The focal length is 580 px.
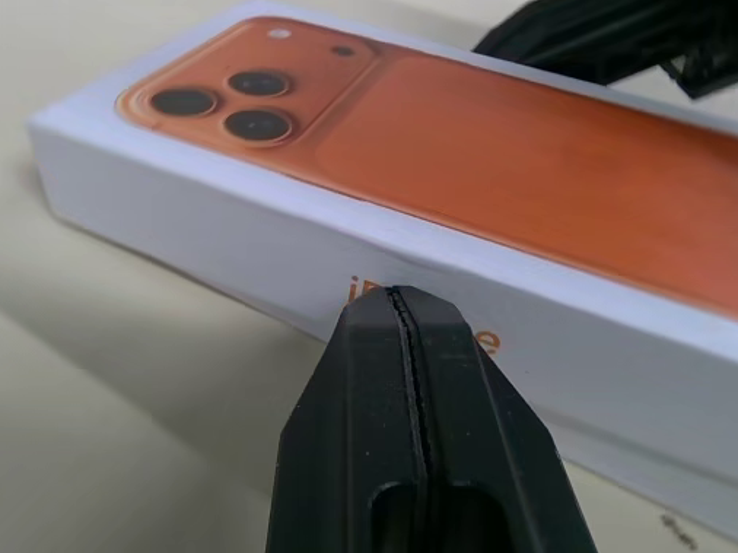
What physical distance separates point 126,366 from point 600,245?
9.0 centimetres

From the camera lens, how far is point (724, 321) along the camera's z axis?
0.092 m

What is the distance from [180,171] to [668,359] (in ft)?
0.293

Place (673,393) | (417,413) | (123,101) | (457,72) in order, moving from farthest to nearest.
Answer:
(457,72), (123,101), (673,393), (417,413)

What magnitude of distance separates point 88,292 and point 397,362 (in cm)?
7.9

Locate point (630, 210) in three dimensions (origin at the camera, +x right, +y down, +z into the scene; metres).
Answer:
(0.050, -0.013, 0.112)

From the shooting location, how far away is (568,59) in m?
0.165

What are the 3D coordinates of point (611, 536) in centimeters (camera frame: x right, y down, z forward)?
(4.4, 4.7, 10.7)

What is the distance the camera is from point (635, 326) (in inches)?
3.50

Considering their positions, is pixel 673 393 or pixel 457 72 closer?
pixel 673 393

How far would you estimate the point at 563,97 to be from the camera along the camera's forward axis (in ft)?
0.485

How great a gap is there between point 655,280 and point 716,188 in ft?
0.138

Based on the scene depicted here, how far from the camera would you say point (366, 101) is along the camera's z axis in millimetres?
134

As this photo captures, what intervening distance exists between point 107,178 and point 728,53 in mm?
178

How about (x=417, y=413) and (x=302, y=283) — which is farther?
(x=302, y=283)

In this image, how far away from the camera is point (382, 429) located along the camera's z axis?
6.2cm

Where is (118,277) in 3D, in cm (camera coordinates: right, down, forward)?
(-5.4, 0.0, 12.2)

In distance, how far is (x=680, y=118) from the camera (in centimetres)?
14.7

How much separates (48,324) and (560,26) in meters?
0.152

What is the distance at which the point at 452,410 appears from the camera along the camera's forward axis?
64 mm

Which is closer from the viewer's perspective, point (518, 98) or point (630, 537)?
point (630, 537)

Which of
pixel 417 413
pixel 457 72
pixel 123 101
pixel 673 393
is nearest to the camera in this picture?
pixel 417 413

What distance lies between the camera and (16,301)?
112 millimetres
